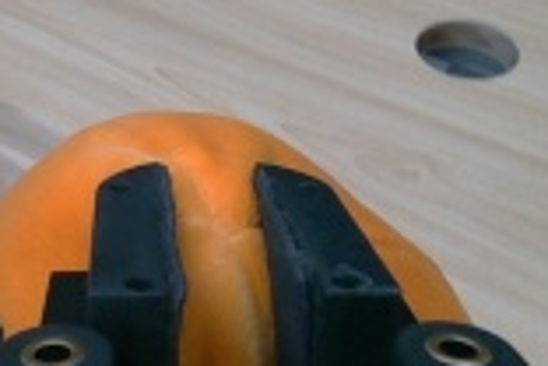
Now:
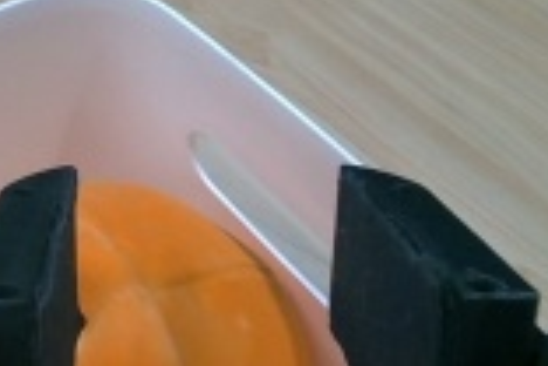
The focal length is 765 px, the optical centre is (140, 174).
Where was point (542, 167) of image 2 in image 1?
out of view
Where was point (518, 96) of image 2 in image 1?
out of view
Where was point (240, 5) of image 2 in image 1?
out of view
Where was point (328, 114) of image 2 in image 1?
out of view
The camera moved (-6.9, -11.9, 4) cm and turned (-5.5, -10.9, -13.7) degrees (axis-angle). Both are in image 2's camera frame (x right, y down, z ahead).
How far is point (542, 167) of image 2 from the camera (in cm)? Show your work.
Same point in image 1: out of view, so can't triangulate
Estimated depth ≈ 37.1 cm
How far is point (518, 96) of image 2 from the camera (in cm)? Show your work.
Same point in image 1: out of view, so can't triangulate
Estimated depth ≈ 40.2 cm
